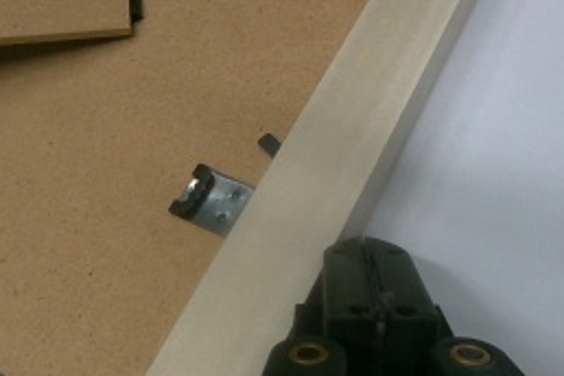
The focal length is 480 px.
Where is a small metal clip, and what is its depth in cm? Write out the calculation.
Position in the image: (213, 200)
Endpoints: (198, 226), (224, 173)
Size in pixels = √((224 − 198)² + (226 − 173)²) = 59 px
Physical size ≈ 1.3 cm
Distance = focal length × physical size / size in pixels = 480 × 1.3 / 59 = 10.6 cm
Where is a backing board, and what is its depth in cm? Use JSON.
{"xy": [38, 202], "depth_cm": 12.4}
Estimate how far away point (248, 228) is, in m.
0.096
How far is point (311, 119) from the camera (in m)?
0.103
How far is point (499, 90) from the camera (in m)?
0.135
